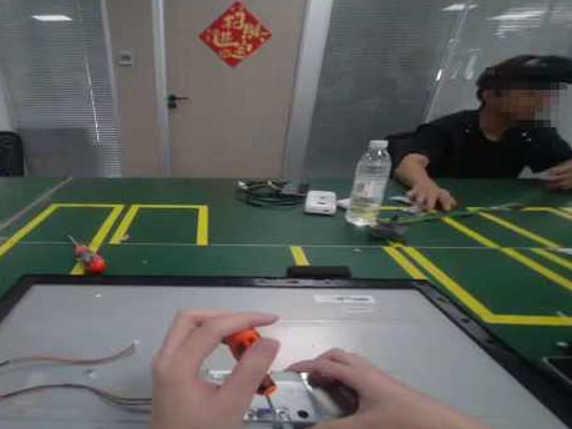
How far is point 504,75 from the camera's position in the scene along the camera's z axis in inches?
59.98

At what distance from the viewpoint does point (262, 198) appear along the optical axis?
3.483ft

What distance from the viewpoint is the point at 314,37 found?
9.707ft

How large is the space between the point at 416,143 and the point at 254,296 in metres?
1.315

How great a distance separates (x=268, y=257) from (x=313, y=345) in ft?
0.880

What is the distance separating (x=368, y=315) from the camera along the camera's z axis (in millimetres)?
534

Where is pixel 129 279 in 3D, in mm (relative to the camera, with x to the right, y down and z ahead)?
(-238, 133, 543)

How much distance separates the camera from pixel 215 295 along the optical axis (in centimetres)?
53.2

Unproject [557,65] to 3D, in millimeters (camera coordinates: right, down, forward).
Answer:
(768, -575, 1472)

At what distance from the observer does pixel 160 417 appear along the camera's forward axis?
0.205m

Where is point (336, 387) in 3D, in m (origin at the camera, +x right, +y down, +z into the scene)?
(0.047, 0.227, 0.384)

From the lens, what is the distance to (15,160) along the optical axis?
155.4 centimetres

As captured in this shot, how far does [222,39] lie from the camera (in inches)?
111.52

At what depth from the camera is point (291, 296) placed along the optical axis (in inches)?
21.80
